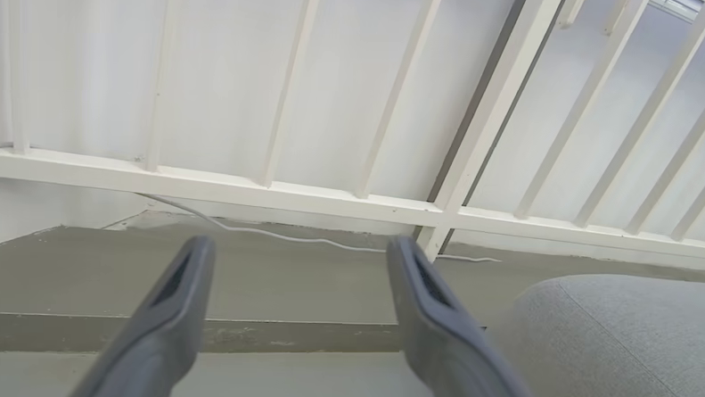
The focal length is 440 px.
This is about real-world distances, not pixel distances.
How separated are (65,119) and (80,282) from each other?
0.273m

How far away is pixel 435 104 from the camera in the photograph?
1063 millimetres

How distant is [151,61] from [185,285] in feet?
2.711

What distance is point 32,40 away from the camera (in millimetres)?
562

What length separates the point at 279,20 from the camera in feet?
2.801

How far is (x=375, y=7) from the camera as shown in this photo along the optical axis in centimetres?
90.9

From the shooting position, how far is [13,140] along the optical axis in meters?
0.560

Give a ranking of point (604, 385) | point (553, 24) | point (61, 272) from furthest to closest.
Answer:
point (553, 24) > point (61, 272) > point (604, 385)

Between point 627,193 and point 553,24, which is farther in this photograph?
point 627,193

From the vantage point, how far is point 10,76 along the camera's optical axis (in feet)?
1.752

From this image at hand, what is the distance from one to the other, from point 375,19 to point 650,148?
70.6cm

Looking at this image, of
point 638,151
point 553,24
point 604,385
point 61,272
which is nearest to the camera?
point 604,385

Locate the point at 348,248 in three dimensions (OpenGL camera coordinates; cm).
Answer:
(-1.2, -11.2, -98.6)

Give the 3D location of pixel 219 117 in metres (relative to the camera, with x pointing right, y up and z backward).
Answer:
(-0.278, 0.171, -0.896)

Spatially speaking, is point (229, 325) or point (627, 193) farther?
point (627, 193)

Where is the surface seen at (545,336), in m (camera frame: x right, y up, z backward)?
(0.248, -0.180, -0.596)

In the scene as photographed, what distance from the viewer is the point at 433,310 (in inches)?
3.40

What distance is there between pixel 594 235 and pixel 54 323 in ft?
3.684

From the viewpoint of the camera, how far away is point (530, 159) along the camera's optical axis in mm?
1105

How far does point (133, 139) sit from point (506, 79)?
0.705 meters

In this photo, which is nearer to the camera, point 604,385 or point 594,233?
point 604,385

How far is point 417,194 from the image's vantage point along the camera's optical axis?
1.173m

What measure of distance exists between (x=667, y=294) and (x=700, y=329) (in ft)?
0.253
